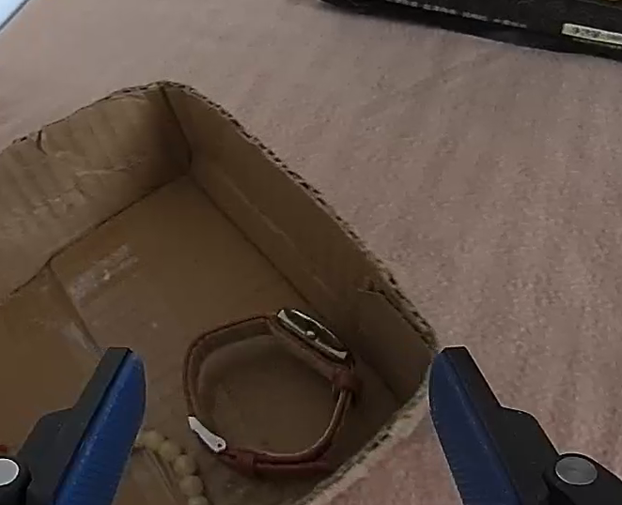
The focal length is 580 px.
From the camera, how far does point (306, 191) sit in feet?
0.599

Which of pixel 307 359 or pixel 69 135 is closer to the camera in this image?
pixel 307 359

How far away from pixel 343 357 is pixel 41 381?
0.414ft

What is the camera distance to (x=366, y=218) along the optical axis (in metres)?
0.254

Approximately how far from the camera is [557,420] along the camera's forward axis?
7.71 inches

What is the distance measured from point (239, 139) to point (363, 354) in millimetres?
87

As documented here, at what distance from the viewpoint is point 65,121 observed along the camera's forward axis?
0.711ft

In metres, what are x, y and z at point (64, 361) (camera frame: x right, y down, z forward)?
(-0.101, 0.046, 0.221)

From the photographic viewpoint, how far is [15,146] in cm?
21.0

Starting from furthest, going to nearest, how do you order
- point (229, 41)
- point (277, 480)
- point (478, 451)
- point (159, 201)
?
point (229, 41) > point (159, 201) > point (277, 480) > point (478, 451)

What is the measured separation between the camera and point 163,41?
0.341 meters

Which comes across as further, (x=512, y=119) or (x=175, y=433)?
(x=512, y=119)

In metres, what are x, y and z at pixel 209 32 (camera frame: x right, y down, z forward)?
(-0.063, -0.137, 0.340)

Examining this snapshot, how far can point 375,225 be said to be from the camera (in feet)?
0.826

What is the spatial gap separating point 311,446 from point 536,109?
0.207 meters

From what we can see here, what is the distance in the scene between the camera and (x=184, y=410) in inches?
8.05

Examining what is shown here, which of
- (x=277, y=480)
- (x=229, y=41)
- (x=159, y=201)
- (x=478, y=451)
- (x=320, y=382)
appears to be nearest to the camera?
(x=478, y=451)

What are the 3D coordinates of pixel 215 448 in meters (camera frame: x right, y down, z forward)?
(-0.030, 0.064, 0.179)

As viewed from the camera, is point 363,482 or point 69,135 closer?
point 363,482

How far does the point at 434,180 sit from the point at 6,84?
0.930 feet

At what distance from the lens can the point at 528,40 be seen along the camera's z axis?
306mm

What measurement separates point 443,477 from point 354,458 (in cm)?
6.9

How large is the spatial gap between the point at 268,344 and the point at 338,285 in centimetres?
4.0
